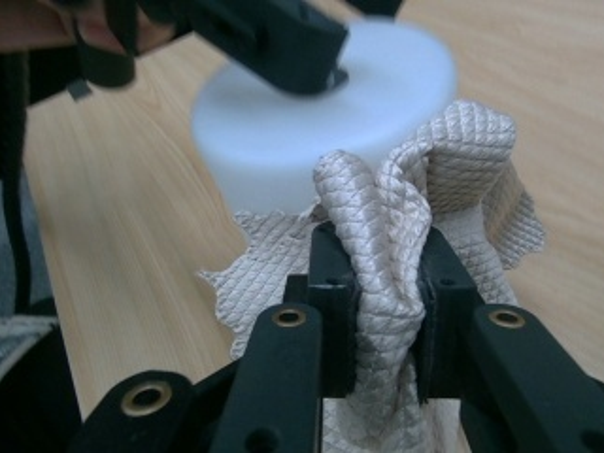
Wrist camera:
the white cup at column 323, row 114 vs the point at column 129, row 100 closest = white cup at column 323, row 114
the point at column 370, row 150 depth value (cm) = 9
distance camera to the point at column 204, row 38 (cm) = 11
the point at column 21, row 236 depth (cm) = 36
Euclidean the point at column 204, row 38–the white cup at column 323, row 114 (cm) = 4
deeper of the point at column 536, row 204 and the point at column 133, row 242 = point at column 133, row 242
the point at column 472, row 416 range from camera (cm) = 7
